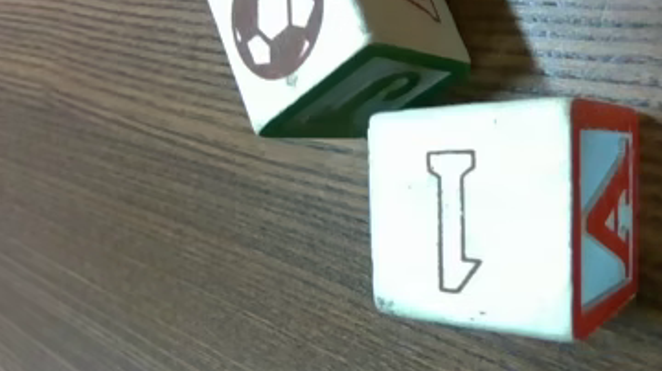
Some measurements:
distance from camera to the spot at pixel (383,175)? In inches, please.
approx. 3in
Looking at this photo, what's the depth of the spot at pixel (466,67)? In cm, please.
approx. 10cm
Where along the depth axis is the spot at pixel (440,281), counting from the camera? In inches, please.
approx. 3in
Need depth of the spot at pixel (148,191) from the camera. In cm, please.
approx. 18cm
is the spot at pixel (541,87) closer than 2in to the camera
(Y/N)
N
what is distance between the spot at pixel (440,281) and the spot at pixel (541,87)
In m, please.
approx. 0.04m
